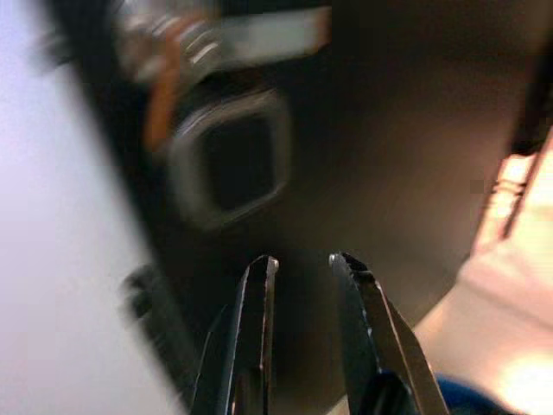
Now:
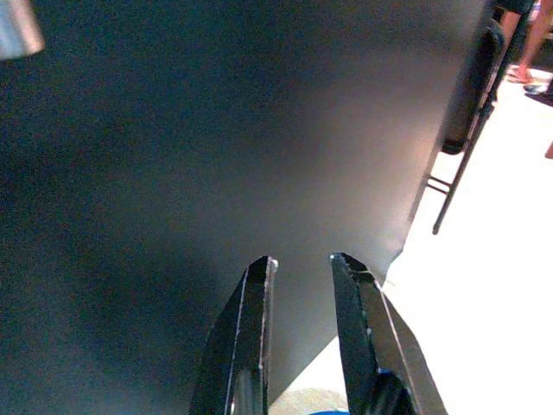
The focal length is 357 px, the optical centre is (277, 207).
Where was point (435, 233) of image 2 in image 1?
[505, 235]
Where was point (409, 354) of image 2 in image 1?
on the gripper
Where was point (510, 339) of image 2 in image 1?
out of view
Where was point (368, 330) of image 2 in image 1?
on the gripper
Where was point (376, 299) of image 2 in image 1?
on the gripper
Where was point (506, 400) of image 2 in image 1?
out of view
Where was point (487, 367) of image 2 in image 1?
out of view
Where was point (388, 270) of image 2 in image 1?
[458, 271]
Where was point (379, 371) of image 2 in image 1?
on the gripper
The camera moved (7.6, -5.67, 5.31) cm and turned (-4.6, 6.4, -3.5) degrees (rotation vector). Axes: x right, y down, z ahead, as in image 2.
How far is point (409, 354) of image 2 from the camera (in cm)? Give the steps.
Same point in image 1: it moves with the camera, so can't triangulate
Estimated depth ≈ 7.2 cm
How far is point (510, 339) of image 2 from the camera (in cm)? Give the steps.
Same point in image 1: out of view, so can't triangulate
Estimated depth ≈ 95.4 cm
